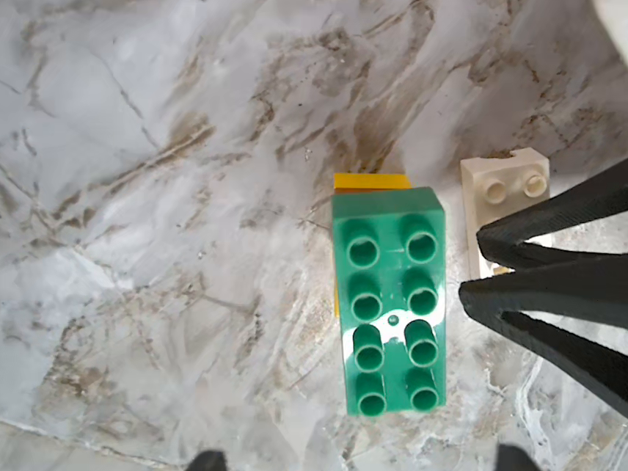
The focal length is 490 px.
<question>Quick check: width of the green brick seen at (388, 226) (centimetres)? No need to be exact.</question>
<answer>The width of the green brick seen at (388, 226) is 3 cm.</answer>
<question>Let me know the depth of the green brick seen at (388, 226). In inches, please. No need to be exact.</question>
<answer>Looking through the camera, the green brick seen at (388, 226) is about 6 in away.</answer>
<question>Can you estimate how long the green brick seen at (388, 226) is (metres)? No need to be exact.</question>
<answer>The maximum extent of the green brick seen at (388, 226) is roughly 0.07 m.</answer>
